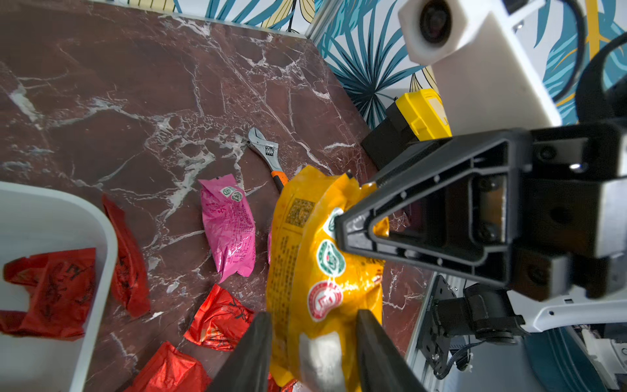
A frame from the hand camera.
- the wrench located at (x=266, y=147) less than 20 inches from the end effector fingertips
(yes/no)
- yes
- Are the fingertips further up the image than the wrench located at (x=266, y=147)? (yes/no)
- no
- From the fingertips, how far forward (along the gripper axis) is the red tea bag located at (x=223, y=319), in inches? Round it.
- around 4 inches
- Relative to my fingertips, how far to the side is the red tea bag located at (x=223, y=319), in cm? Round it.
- left 10 centimetres
